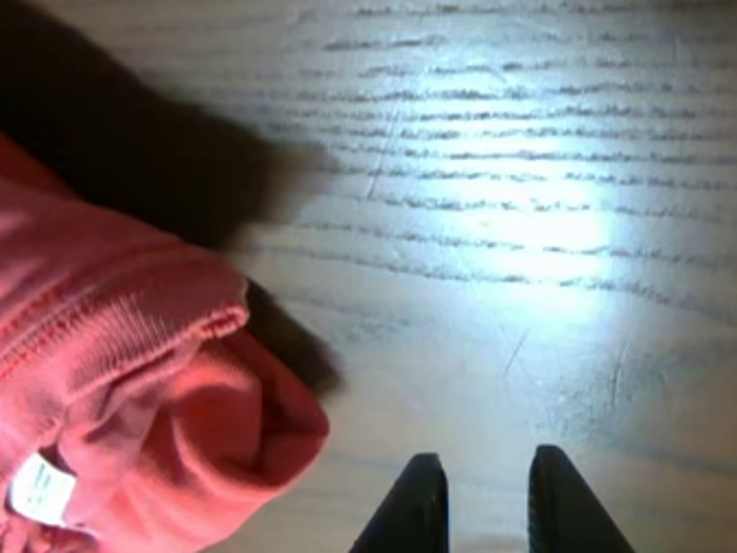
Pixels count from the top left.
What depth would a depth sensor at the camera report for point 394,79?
around 13.9 cm
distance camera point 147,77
around 15.9 cm
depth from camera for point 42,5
around 15.6 cm
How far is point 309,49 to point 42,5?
around 5.8 cm
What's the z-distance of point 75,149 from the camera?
around 17.8 cm
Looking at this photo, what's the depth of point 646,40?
around 11.8 cm
